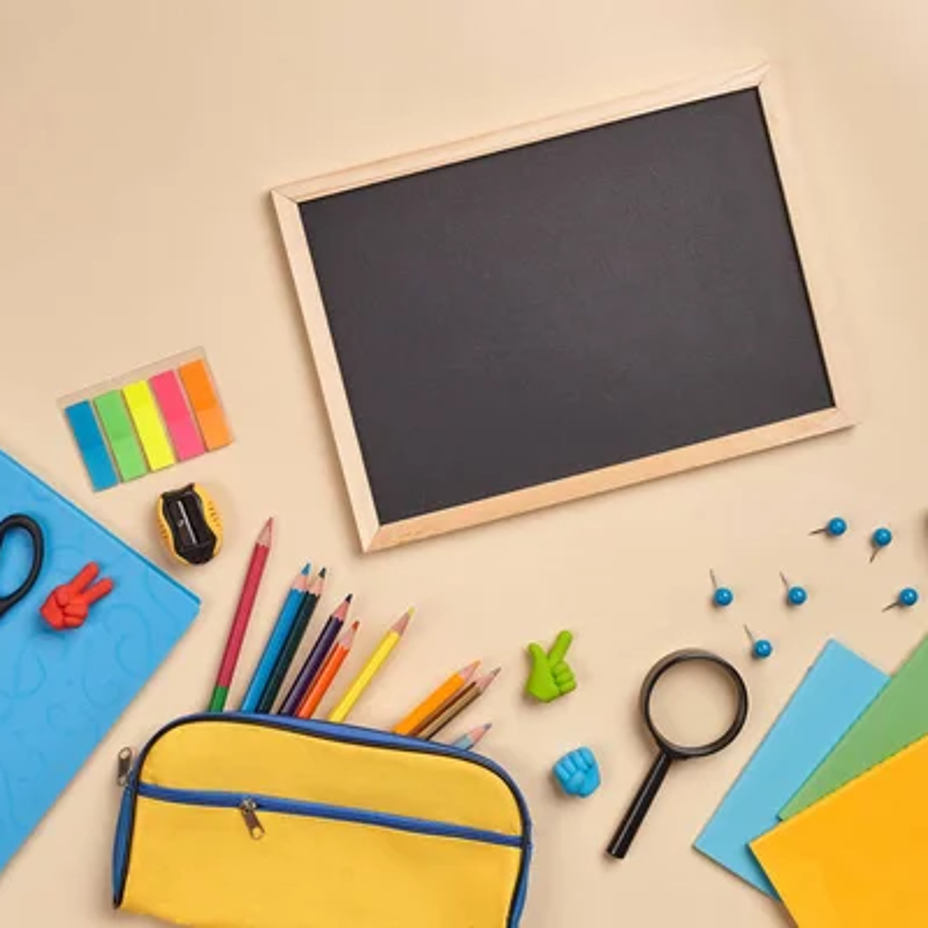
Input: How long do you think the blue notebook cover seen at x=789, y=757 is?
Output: 12.8 cm
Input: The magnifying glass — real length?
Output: 11.5 cm
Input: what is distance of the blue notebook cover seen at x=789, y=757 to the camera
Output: 102.2 cm
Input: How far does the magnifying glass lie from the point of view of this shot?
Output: 100.6 cm
